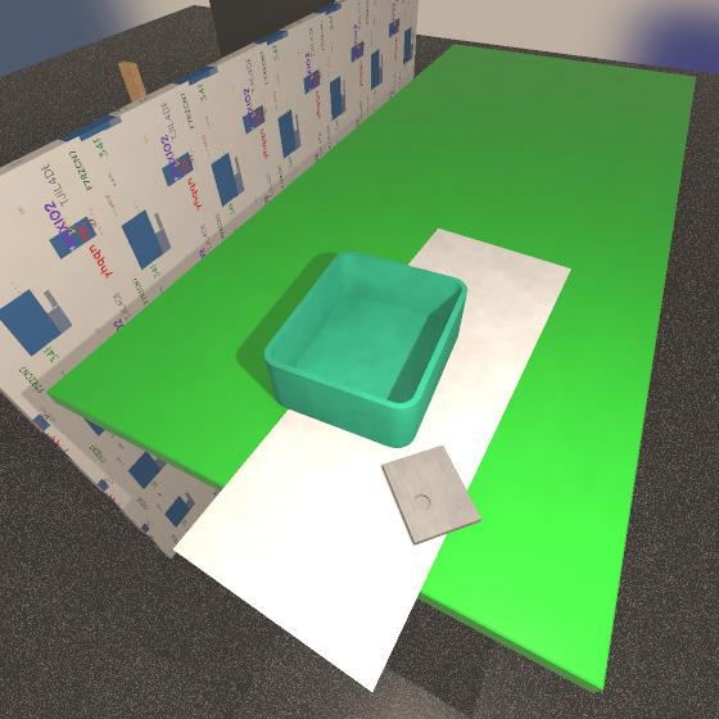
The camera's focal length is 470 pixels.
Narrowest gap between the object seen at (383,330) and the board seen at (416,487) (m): 0.02
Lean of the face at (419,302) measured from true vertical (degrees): 0
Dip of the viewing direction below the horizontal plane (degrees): 49
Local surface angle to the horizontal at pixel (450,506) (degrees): 0
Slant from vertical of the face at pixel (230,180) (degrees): 0
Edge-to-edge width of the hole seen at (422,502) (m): 0.02
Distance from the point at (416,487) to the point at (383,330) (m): 0.25
